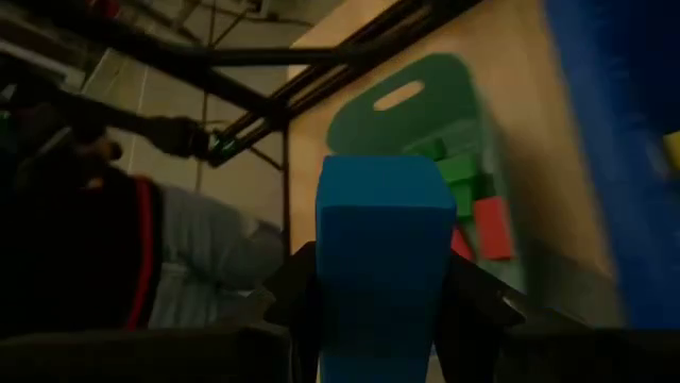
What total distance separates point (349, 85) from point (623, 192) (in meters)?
0.49

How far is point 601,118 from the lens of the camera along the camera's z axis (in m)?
0.16

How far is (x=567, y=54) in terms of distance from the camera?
0.18m

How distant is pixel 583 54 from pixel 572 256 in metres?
0.22

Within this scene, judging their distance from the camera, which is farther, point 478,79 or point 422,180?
point 478,79

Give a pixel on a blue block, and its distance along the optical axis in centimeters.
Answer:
(379, 239), 7.6 centimeters

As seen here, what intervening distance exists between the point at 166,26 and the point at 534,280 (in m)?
3.35

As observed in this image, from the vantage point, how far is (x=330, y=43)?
651 millimetres

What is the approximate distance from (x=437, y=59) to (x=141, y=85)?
4.02 m

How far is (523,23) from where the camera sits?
40.9cm

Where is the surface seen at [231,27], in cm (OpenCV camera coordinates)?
(-88.4, -131.0, 271.7)

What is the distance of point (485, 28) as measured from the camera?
441 millimetres

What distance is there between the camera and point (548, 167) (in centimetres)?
35.7

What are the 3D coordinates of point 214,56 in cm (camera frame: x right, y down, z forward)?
(-19.8, -20.9, 52.8)

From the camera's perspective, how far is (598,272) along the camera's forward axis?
311 millimetres

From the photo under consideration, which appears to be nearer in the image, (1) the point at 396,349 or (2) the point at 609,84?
(1) the point at 396,349

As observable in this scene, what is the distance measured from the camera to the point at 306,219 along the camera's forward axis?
595 mm

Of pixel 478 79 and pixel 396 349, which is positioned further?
pixel 478 79
